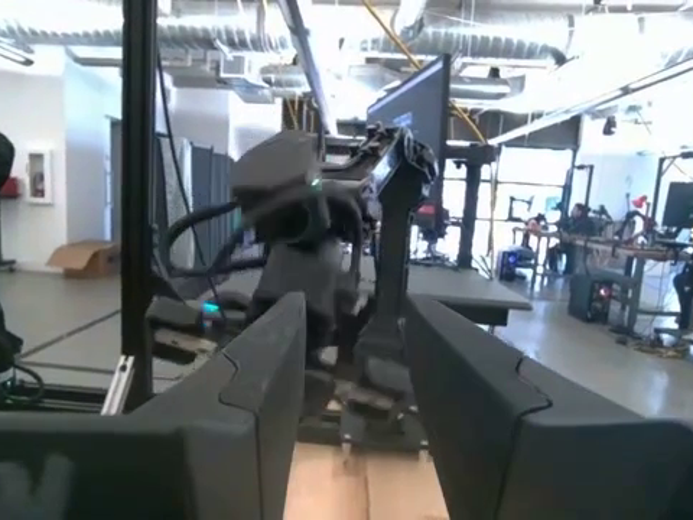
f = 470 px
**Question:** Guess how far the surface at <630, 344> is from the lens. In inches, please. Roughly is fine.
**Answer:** It's 170 in away.

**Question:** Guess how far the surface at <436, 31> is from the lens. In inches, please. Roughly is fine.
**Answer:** It's 166 in away.

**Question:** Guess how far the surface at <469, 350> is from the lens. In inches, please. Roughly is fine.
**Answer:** It's 3 in away.

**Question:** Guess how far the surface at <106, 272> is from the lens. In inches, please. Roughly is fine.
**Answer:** It's 208 in away.

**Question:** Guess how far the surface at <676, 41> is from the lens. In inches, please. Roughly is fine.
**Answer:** It's 166 in away.

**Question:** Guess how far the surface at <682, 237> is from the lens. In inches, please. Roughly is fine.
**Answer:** It's 164 in away.

